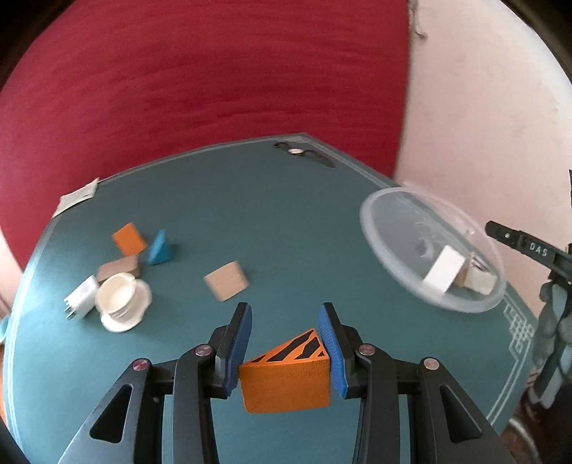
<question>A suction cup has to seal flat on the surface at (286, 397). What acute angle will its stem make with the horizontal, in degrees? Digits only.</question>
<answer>43</answer>
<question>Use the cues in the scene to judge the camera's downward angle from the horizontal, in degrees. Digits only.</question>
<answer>40</answer>
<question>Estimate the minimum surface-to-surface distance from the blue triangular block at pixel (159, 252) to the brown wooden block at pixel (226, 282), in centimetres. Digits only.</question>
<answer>6.7</answer>
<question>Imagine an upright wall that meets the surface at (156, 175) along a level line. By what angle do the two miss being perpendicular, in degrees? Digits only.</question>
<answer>0</answer>
